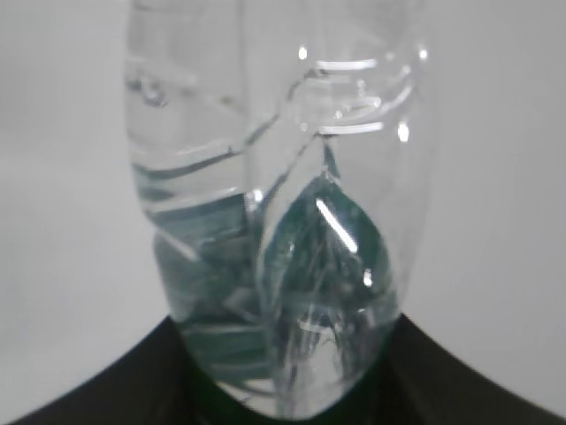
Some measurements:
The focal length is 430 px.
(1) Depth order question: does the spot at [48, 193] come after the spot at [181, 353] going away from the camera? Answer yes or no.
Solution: yes
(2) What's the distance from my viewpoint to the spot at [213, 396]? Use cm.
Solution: 9.6
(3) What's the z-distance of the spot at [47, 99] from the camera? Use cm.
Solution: 27.2
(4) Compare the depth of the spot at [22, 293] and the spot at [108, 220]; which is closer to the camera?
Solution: spot at [22, 293]
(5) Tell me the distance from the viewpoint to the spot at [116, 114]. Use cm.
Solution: 33.6
